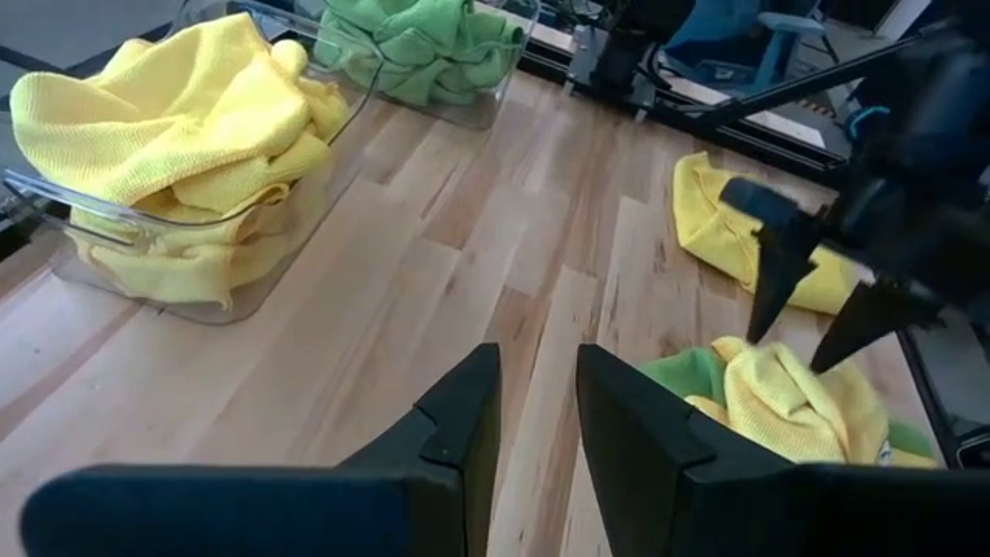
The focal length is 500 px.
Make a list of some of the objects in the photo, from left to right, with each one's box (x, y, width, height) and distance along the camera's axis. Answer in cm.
clear plastic bin: [3, 0, 379, 323], 30.1 cm
yellow cloth: [11, 14, 337, 292], 30.4 cm
clear plastic bin: [295, 0, 245, 130], 59.6 cm
green cloth: [314, 0, 210, 105], 53.1 cm
green cloth: [639, 348, 295, 110], 40.0 cm
yellow cloth: [687, 337, 249, 130], 34.3 cm

